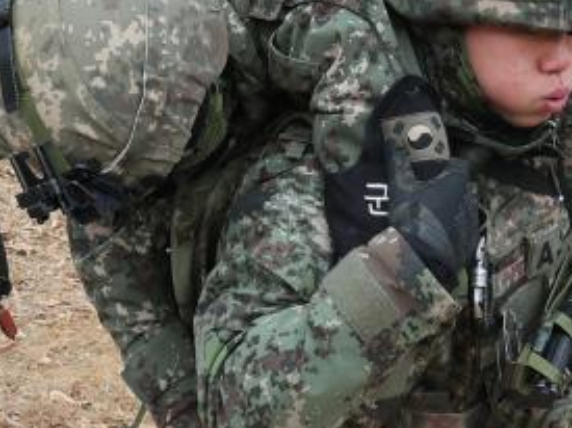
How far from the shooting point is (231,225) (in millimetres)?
2111

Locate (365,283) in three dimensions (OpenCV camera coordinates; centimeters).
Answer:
(11, 10, 189)

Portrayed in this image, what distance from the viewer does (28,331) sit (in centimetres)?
784

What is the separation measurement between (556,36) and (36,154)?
828 mm

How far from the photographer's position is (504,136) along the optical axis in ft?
7.21

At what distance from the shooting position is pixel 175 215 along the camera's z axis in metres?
2.33

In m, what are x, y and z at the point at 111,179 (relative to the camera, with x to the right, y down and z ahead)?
(-0.27, -0.05, 2.09)

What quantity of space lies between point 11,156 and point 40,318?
591 cm

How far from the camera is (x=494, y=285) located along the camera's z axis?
85.1 inches

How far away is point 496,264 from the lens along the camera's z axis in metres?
2.17

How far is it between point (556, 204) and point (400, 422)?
458mm

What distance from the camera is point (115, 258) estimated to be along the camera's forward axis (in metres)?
2.42

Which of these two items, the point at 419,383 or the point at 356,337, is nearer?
the point at 356,337

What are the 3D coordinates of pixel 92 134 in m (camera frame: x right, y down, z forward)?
(-0.28, -0.12, 2.01)

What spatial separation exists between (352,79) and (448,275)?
0.34 m

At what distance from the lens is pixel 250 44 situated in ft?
7.14

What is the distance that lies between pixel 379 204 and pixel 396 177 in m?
0.05

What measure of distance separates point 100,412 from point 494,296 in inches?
180

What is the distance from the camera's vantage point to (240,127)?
2.30 meters

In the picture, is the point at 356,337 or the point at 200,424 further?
the point at 200,424
